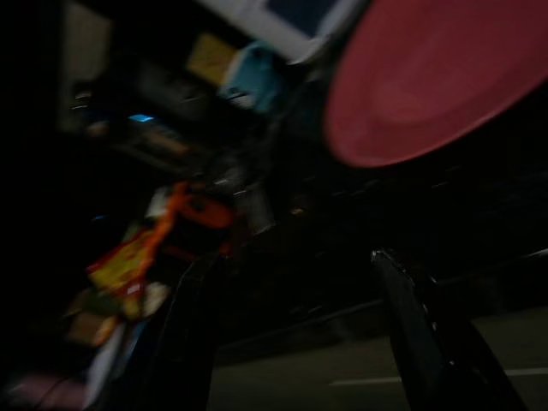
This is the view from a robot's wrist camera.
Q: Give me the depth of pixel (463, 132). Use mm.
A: Approx. 182mm.
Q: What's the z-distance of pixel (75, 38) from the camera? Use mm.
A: Approx. 809mm.
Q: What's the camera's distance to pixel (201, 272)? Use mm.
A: Approx. 87mm.
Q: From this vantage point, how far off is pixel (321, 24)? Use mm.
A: Approx. 528mm.
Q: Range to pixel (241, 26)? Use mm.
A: Approx. 578mm.
